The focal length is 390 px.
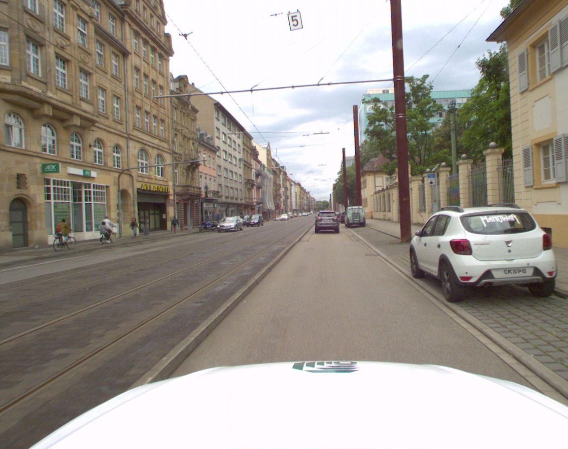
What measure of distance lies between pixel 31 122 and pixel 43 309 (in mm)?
21112

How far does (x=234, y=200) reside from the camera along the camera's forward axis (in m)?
71.8

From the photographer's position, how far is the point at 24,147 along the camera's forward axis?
23.4 meters

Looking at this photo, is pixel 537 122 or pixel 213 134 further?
pixel 213 134

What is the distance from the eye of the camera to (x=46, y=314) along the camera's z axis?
636 cm

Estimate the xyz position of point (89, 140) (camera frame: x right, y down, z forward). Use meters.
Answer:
(-13.56, -5.93, 29.18)

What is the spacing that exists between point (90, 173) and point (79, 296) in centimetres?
2349

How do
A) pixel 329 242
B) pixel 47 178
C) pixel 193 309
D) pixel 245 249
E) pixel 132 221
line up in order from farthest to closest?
pixel 132 221 > pixel 47 178 > pixel 329 242 > pixel 245 249 > pixel 193 309

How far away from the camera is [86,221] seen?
28712mm

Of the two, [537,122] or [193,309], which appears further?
[537,122]

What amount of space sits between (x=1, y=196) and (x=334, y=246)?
1707 centimetres

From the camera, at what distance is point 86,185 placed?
28.6m

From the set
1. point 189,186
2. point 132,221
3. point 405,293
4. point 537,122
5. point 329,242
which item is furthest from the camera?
point 189,186

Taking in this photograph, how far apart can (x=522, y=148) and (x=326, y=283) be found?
29.8 ft

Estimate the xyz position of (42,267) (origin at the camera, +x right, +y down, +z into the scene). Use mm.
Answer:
(-8405, 1480, 14883)

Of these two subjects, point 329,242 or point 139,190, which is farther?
point 139,190

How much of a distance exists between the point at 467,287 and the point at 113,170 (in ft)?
98.2

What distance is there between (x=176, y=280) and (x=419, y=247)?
5365mm

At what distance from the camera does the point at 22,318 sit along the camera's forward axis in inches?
243

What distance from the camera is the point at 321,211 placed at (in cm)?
2871

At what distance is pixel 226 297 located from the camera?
269 inches

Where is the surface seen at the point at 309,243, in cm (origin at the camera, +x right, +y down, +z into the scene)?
(140, 93, 2029)

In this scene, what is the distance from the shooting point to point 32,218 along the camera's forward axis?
23.6 m
